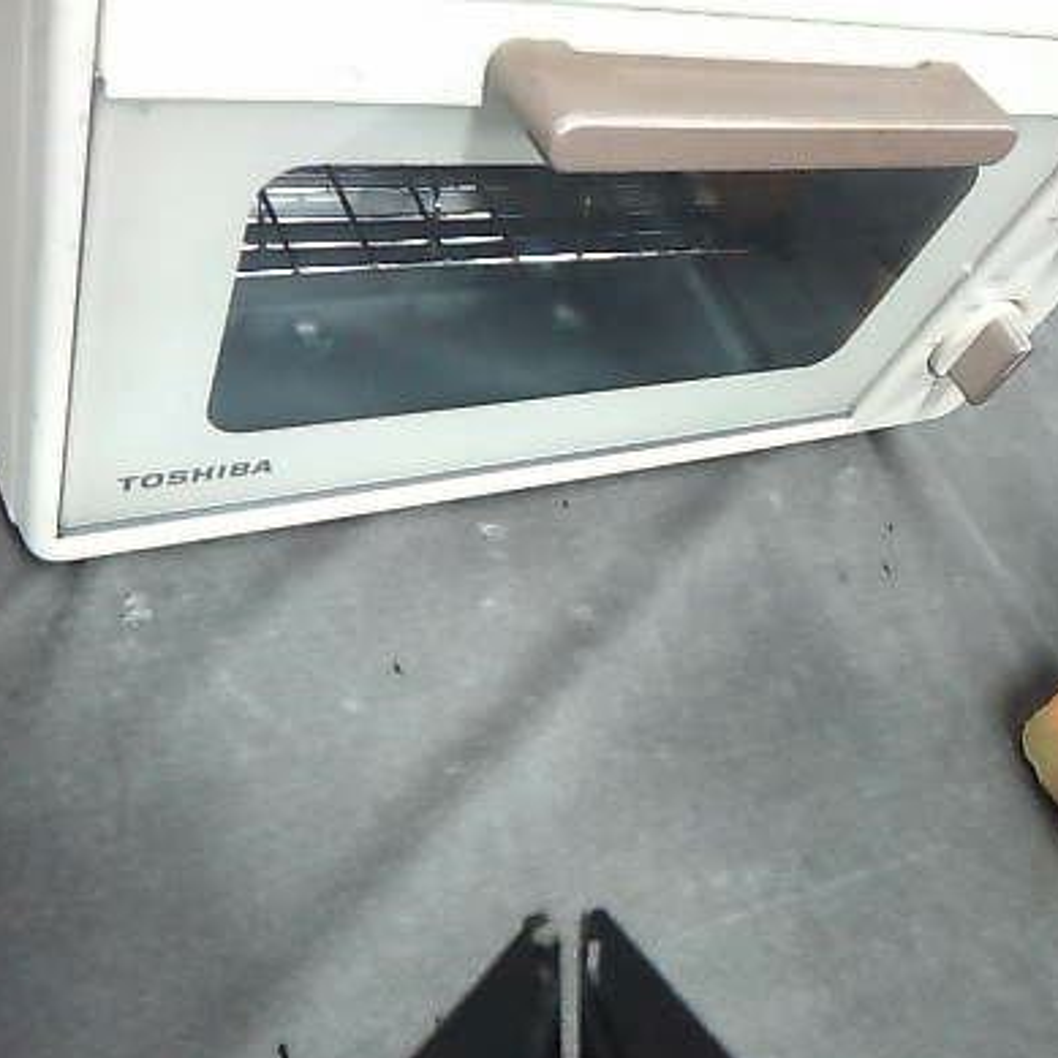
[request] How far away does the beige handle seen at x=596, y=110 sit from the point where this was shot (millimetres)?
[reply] 239 mm
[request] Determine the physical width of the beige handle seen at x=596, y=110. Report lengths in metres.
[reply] 0.024 m
